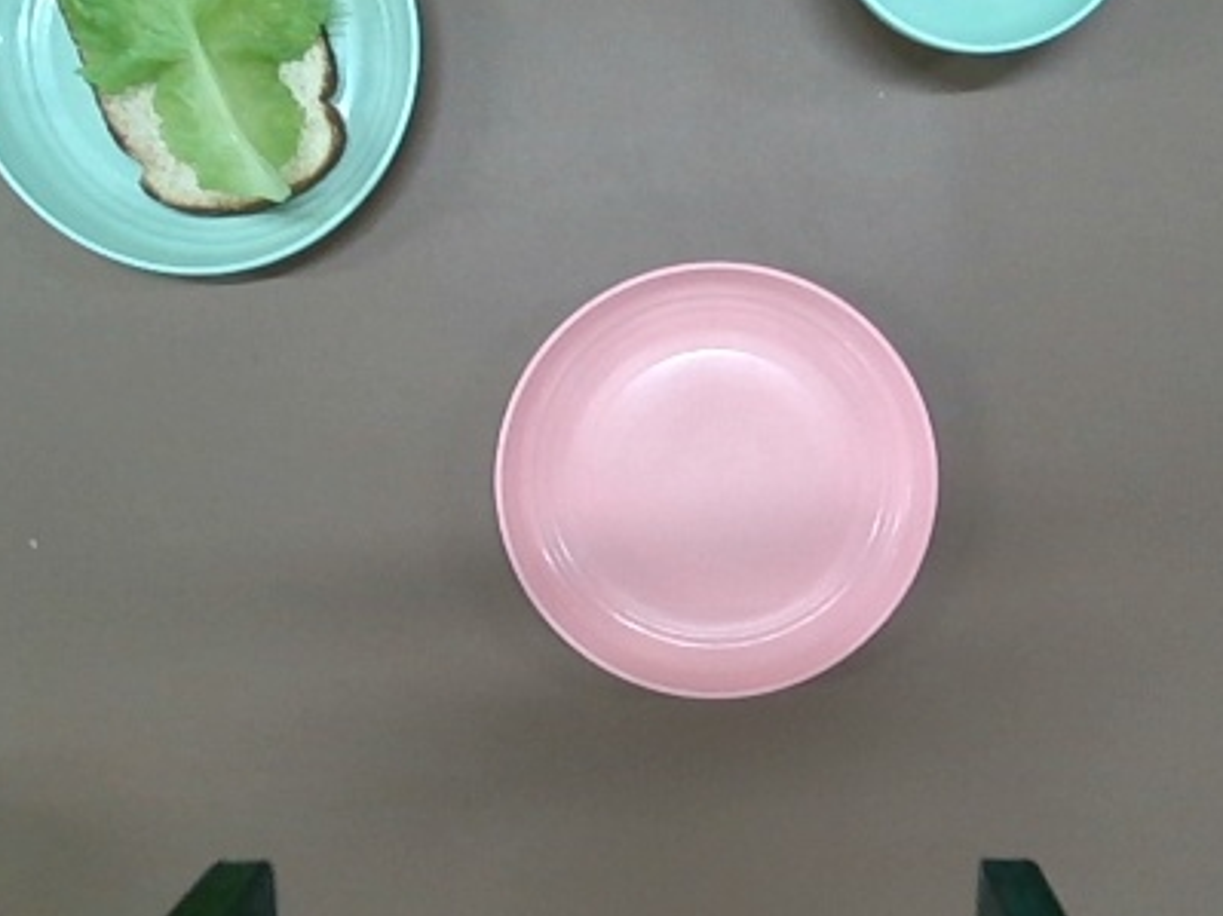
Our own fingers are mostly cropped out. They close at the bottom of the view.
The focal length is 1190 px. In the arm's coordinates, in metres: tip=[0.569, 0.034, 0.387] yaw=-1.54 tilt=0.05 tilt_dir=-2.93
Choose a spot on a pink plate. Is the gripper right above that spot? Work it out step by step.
Pink plate: at (718, 439)
Where the gripper would land: (675, 454)
Error right in the picture ~ 0.020 m
Error up in the picture ~ 0.005 m
Picture right, in the arm's axes = (cos(yaw), sin(yaw)) = (cos(-1.54), sin(-1.54)) = (0.031, -1.000)
Picture up, in the arm's axes = (-sin(yaw), cos(yaw)) = (1.000, 0.031)
Move = error right * picture right + error up * picture up = 0.020 * (0.031, -1.000) + 0.005 * (1.000, 0.031) = (0.006, -0.020) m
Target = tip + move = (0.569, 0.034) + (0.006, -0.020) = (0.575, 0.014) m
Length of the move = sqrt(0.006**2 + (-0.020)**2) = 0.021 m
Lined up (within 0.02 m)? 0.021 >= 0.02, so no
